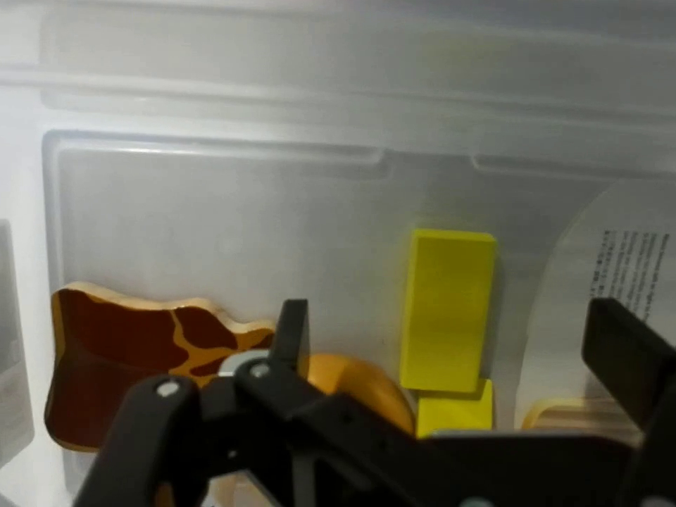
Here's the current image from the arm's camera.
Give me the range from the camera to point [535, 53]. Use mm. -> about 181 mm
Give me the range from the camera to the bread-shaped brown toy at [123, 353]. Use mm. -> about 195 mm
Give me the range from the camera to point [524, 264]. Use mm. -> about 199 mm
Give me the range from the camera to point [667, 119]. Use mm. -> about 185 mm
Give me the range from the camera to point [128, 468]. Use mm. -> about 87 mm
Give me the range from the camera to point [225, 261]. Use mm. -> about 203 mm
